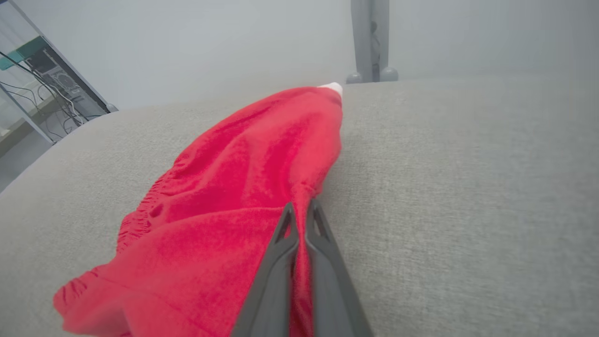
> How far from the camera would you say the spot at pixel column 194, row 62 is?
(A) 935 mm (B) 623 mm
(B) 623 mm
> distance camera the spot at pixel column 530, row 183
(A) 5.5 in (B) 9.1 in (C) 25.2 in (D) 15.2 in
(A) 5.5 in
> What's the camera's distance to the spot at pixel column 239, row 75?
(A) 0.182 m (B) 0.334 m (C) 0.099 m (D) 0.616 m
(D) 0.616 m
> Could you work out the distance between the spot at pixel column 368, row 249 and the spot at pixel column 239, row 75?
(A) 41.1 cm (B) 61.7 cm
(B) 61.7 cm
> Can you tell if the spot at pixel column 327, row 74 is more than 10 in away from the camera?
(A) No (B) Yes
(B) Yes
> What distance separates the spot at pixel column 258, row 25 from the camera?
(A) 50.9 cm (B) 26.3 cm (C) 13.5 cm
(A) 50.9 cm
